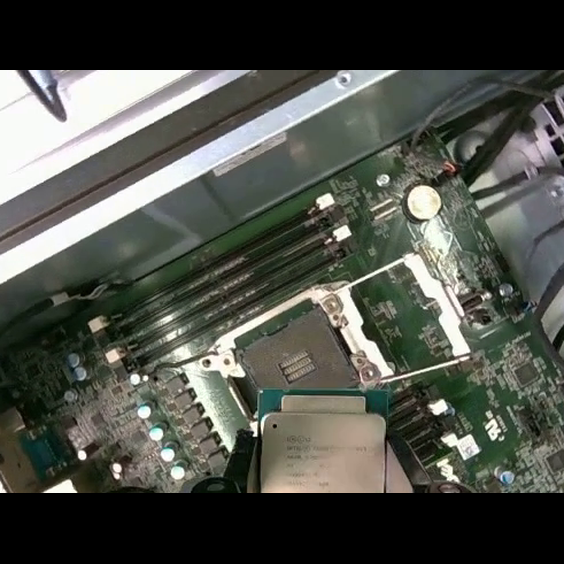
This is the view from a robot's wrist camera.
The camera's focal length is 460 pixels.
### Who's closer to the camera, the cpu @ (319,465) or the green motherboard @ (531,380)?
The cpu.

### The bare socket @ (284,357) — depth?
10.8 in.

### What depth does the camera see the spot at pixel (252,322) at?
10.8 in.

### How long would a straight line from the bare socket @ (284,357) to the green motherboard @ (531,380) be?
6.1 in.

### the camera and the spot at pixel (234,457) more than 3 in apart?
Yes.

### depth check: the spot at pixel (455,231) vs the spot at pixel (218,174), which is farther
The spot at pixel (455,231).

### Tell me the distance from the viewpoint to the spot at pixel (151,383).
10.9 in.

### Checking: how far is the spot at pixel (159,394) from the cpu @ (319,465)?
6.1 in.

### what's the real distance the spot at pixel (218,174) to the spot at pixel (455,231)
6.5 in.

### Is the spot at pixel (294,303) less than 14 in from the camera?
Yes.

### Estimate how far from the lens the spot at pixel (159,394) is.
10.9 in.

